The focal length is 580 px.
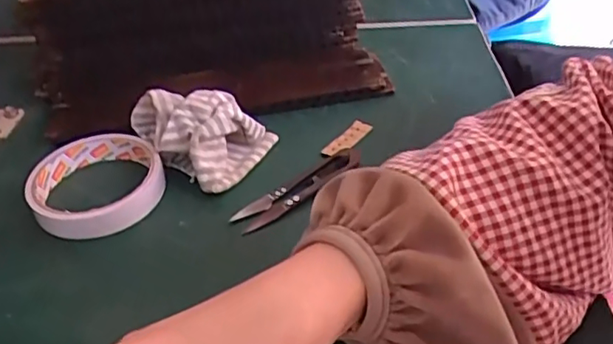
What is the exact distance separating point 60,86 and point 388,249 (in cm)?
36.8

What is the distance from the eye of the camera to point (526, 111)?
0.982ft

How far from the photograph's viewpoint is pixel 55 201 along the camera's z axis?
0.407 metres

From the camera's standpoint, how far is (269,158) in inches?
16.67

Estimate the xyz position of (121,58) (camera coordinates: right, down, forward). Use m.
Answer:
(-0.152, -0.093, 0.477)

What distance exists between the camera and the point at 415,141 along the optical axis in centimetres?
49.1

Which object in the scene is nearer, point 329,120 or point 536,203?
point 536,203

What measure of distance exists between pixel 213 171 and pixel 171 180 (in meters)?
0.041

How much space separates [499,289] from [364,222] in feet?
0.219

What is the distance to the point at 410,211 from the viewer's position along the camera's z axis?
236 mm

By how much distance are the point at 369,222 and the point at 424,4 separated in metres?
0.469

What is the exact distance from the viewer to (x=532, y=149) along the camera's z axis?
0.278 metres

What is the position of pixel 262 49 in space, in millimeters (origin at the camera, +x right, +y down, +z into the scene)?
(-38, -106, 505)

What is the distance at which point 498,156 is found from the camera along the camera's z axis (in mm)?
269

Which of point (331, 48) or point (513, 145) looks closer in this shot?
point (513, 145)

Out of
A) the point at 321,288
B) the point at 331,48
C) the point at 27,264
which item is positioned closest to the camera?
the point at 321,288

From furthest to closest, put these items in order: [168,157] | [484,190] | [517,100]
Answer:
[168,157], [517,100], [484,190]

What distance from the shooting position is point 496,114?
0.310 meters

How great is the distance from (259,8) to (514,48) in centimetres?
59.0

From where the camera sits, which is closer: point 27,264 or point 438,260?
point 438,260

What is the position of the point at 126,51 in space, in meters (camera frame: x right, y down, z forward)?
(-0.148, -0.099, 0.476)

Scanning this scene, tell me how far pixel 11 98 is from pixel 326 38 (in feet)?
0.906

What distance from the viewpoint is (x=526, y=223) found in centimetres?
26.5
